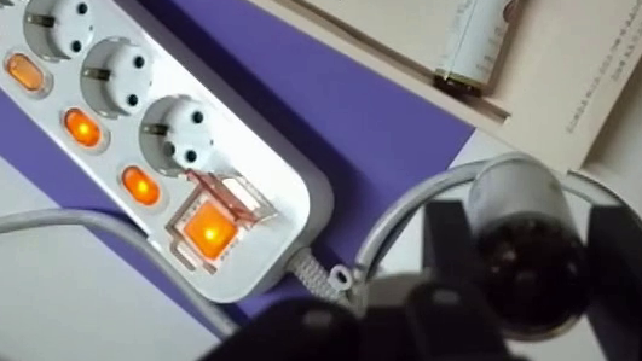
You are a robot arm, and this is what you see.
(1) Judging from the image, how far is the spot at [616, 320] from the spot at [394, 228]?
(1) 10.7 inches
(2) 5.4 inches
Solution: 1
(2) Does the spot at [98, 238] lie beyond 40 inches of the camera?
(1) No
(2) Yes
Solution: 1
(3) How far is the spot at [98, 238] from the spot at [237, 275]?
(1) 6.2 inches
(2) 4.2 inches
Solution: 2
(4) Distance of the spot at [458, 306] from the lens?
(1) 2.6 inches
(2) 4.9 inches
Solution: 2
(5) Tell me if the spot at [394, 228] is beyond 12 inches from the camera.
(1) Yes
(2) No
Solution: 1
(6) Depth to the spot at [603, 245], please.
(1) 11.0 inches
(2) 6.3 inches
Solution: 2
